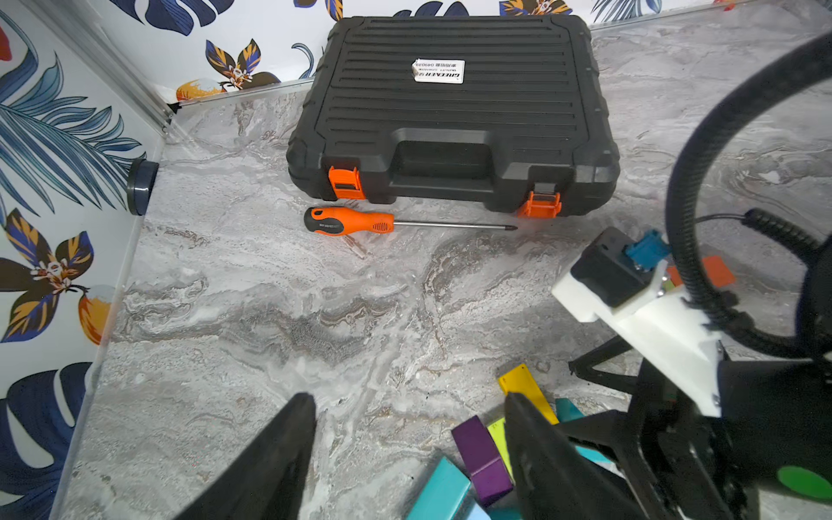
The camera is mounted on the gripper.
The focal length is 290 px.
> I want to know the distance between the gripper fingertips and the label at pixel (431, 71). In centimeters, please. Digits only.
38.2
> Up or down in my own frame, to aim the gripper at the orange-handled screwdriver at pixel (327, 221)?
down
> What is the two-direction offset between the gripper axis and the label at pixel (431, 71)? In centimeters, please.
right: 2.9, up: 10.6
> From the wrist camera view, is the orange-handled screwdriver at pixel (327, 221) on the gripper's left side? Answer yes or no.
yes
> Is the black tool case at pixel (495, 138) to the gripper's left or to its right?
right
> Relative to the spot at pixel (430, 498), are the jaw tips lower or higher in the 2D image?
higher
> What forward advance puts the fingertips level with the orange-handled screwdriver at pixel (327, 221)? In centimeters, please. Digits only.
26.2
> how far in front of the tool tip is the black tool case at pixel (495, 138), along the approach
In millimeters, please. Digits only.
273
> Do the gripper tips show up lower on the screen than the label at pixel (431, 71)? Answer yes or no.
yes
